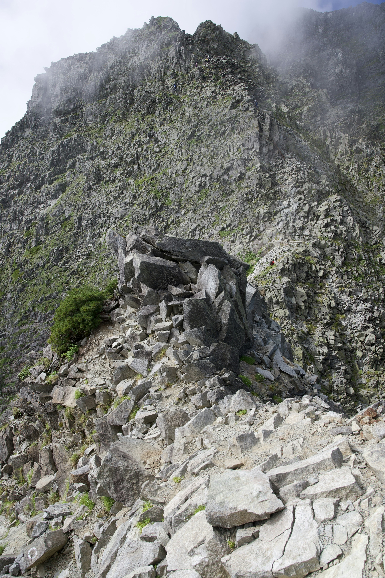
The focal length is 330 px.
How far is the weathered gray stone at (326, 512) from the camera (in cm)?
361.7
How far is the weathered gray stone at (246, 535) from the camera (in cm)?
367.0
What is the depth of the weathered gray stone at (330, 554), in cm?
315.0
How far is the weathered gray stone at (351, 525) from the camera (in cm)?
338.1
